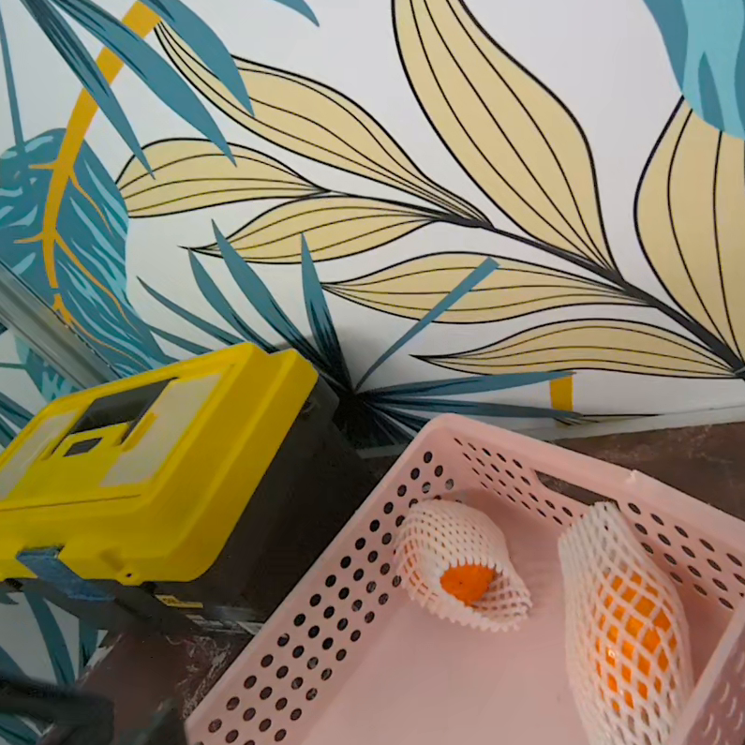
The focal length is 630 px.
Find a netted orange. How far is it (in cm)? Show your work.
Position in the image: (631, 646)
Opposite edges: (568, 663), (689, 652)
Size in the image = sqrt((689 - 568)^2 + (663 - 652)^2) = 121 px
True size: about 5.9 cm
Depth = focal length * true size / size in the image = 630 * 5.9 / 121 = 30.7 cm
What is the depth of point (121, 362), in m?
0.709
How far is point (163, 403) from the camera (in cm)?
48.2
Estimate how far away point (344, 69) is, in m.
0.390
